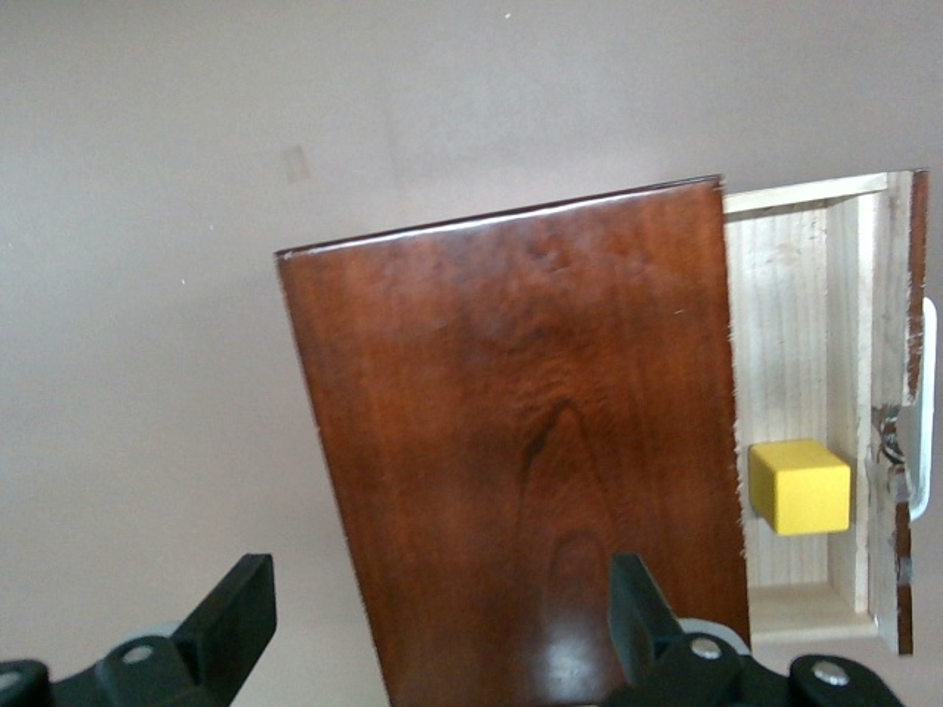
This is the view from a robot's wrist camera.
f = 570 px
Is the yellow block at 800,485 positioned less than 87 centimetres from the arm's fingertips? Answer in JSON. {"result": true}
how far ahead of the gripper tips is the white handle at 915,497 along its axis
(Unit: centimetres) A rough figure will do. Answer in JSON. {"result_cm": 22}
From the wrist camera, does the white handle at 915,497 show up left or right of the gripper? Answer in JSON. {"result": "right"}
